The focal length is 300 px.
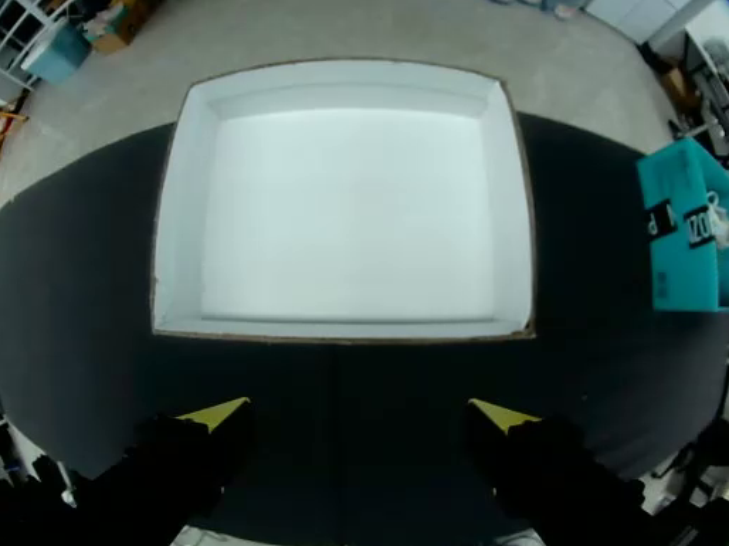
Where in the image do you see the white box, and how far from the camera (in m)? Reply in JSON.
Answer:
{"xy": [346, 199], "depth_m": 0.355}

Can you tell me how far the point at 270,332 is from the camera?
10.52 inches

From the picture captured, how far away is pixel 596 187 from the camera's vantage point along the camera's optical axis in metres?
0.365

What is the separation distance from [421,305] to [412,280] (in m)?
0.032

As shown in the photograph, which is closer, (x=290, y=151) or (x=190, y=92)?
(x=190, y=92)

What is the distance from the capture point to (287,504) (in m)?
0.327

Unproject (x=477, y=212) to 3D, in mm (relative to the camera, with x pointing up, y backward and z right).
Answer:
(79, -357, 143)

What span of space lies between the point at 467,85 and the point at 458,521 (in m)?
0.608

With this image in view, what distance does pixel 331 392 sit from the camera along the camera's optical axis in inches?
13.41

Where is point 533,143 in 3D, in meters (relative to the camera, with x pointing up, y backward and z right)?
(0.197, -0.368, 0.253)

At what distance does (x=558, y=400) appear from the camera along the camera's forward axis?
13.42 inches

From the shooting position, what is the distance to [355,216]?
35.4 centimetres

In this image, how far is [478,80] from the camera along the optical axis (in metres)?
0.279

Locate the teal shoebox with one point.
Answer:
[684,234]

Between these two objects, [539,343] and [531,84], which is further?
[531,84]

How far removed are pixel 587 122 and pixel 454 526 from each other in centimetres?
77.0

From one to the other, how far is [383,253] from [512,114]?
0.224 m

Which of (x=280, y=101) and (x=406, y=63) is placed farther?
(x=280, y=101)

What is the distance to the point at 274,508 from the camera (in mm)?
326
